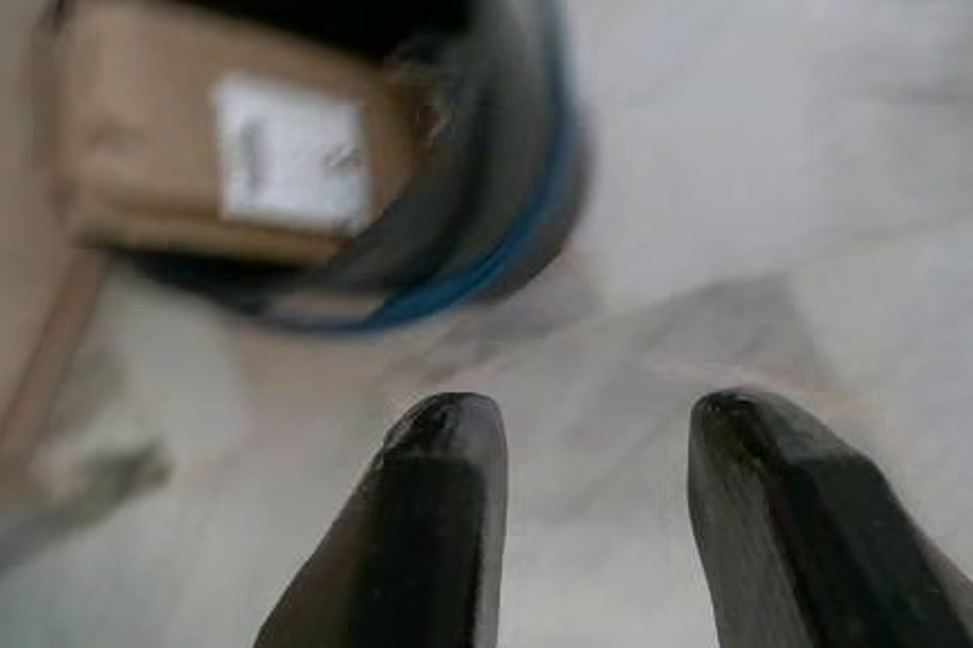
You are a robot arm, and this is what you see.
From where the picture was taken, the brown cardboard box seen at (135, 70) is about 52.2 centimeters away.
